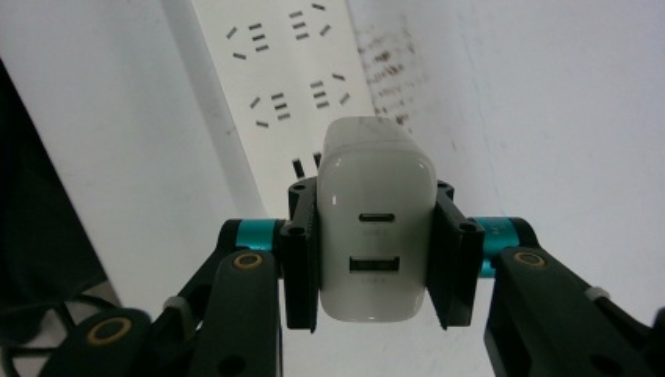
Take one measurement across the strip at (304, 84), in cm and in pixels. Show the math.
True span: about 8.6 cm
Edges: (231, 111), (361, 65)
Span in the image = sqrt((361 - 231)^2 + (111 - 65)^2) = 138 px
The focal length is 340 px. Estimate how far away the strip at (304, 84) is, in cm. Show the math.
Depth = focal length * true span / span in the image = 340 * 8.6 / 138 = 21.2 cm
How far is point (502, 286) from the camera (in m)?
0.070
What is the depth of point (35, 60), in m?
0.221
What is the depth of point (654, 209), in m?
0.282
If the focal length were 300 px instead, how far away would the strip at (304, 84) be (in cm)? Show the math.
Depth = focal length * true span / span in the image = 300 * 8.6 / 138 = 18.7 cm
